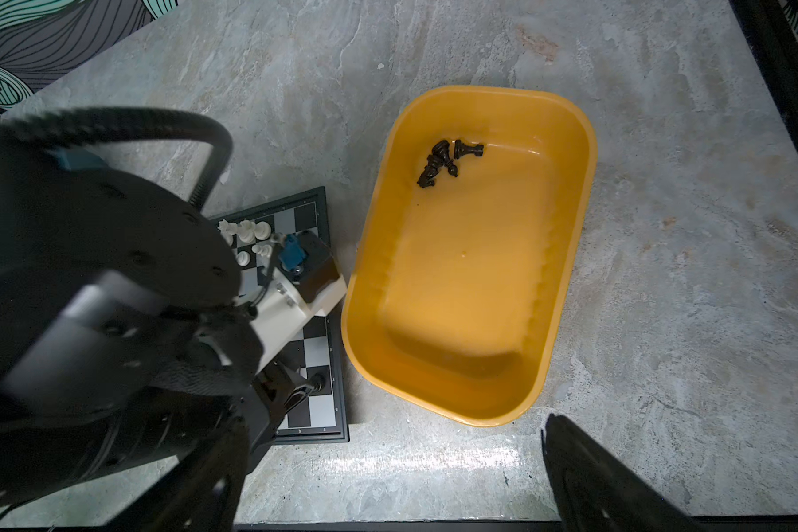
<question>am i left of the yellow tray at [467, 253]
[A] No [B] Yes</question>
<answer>B</answer>
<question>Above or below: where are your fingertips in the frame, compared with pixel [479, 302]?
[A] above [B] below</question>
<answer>B</answer>
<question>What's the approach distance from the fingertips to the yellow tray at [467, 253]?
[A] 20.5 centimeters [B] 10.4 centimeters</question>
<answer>A</answer>
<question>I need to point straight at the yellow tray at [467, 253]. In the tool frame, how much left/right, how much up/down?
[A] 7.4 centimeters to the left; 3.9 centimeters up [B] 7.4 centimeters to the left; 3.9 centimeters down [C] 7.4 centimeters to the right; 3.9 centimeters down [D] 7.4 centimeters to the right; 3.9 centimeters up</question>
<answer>C</answer>
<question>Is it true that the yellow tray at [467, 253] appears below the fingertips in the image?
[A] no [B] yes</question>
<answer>A</answer>
